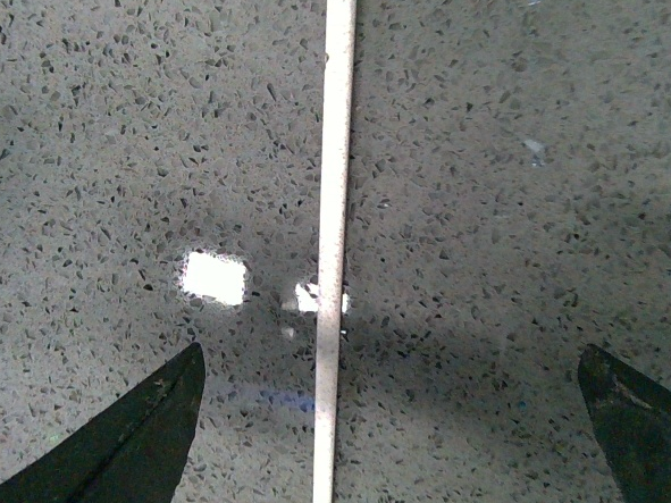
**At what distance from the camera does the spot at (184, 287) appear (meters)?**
0.130 meters

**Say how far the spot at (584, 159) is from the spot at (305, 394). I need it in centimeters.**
9.9 centimeters

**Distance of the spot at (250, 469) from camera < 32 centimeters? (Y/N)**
Y

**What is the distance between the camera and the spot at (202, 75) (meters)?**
0.121 meters

